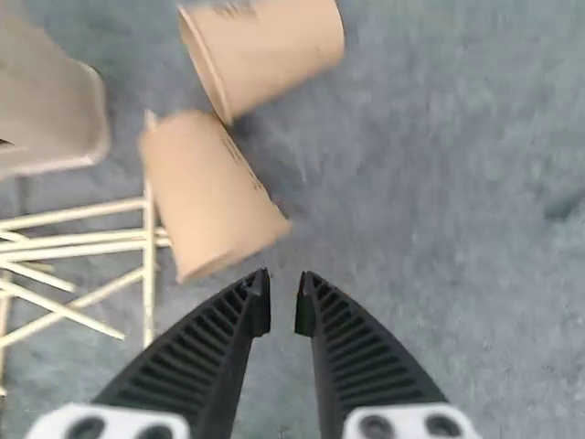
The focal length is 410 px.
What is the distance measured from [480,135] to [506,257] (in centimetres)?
8.8

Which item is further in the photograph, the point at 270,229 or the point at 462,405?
the point at 462,405

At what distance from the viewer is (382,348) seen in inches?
3.78

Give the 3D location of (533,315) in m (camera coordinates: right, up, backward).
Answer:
(0.163, -0.067, -0.291)

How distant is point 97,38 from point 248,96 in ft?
0.45

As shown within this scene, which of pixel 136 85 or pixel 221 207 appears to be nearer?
pixel 221 207

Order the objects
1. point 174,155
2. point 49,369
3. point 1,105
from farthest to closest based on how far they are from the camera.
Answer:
point 49,369 → point 174,155 → point 1,105

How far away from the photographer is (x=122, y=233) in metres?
0.28

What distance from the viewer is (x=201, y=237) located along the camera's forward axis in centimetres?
22.0

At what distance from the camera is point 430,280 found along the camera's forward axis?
0.29m

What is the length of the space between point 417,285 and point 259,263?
11.1 cm

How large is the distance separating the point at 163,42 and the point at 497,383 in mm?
336

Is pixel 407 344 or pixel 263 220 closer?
pixel 263 220

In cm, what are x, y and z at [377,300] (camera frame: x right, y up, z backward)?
(5.3, -5.6, -28.7)

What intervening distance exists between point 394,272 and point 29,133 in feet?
0.77

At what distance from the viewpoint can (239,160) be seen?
0.812 feet

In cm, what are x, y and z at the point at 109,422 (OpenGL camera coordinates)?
(-3.3, -3.5, -7.1)

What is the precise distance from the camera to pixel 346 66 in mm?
297

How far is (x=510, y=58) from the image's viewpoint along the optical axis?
301 mm

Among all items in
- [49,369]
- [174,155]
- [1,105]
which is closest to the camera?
[1,105]

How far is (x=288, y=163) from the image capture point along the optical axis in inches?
11.37

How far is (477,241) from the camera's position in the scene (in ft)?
0.96

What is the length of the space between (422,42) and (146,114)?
0.670 ft
